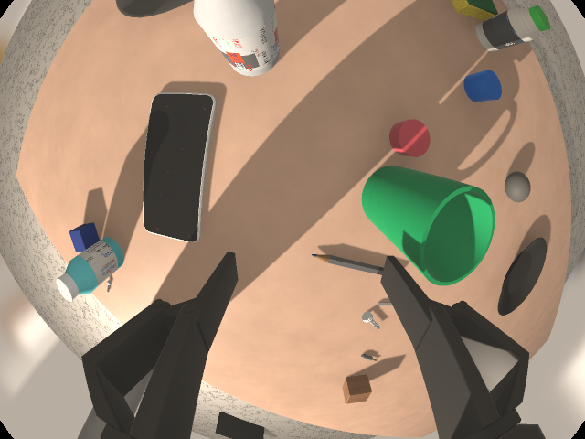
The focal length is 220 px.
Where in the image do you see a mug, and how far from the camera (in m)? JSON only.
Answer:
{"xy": [415, 212], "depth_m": 0.118}

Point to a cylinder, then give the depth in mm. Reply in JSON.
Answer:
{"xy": [409, 138], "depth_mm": 176}

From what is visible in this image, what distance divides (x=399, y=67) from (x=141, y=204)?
321 millimetres

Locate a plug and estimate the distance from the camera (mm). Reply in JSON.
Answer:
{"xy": [367, 357], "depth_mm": 289}

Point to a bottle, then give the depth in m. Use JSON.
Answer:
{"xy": [241, 32], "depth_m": 0.094}

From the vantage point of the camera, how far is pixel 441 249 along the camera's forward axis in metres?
0.151

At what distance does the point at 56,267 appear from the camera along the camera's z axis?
1284mm

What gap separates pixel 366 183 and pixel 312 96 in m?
0.099

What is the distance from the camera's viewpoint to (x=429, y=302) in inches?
3.24

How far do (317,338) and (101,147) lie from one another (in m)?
0.383

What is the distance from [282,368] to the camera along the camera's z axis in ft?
0.989

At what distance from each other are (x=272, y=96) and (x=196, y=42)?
10.8 centimetres

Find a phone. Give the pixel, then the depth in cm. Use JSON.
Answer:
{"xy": [176, 164], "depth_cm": 19.3}

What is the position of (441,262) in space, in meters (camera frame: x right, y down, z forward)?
(0.114, 0.033, 0.139)

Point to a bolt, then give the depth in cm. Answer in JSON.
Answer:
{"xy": [367, 317], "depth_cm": 25.2}

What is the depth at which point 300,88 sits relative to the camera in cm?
18.1

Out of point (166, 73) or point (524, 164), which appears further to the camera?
point (524, 164)

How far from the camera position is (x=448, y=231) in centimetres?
15.5

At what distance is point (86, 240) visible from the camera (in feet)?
0.660

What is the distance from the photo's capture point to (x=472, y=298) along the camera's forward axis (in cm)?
27.0

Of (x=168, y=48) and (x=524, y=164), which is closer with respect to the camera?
(x=168, y=48)

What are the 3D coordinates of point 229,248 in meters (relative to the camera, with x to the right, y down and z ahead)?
(-0.068, 0.031, 0.231)
